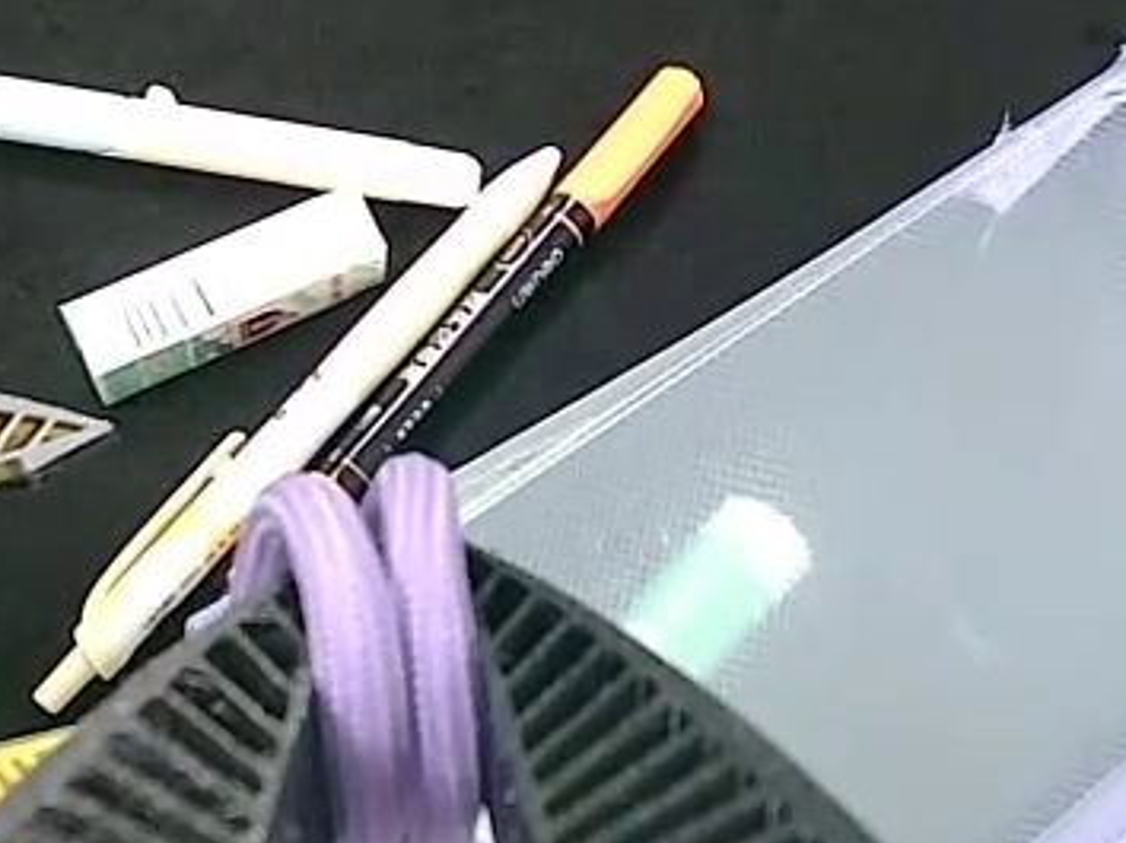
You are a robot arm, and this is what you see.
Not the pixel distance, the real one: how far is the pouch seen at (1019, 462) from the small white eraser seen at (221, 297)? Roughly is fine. Roughly 6 inches in a straight line.
